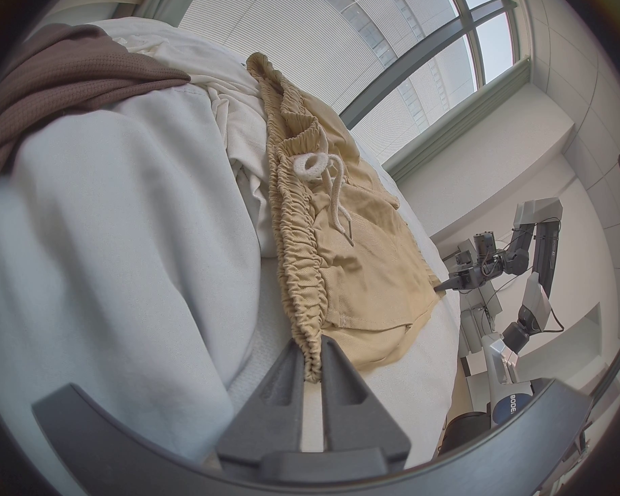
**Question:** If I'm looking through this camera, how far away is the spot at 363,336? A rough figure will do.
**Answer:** Close to 4 inches.

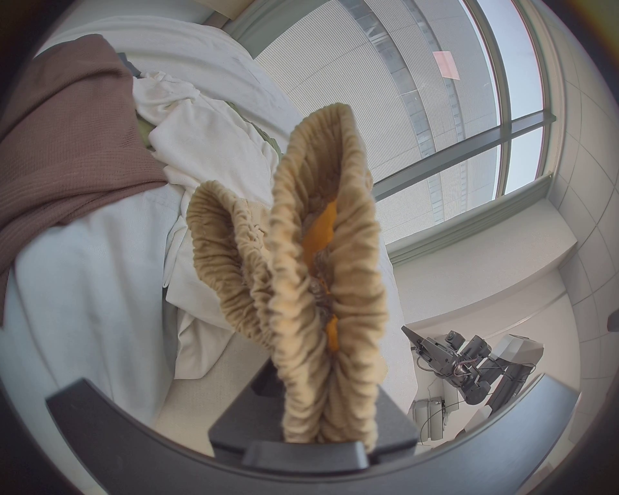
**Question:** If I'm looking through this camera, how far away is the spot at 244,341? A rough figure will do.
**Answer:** Close to 6 inches.

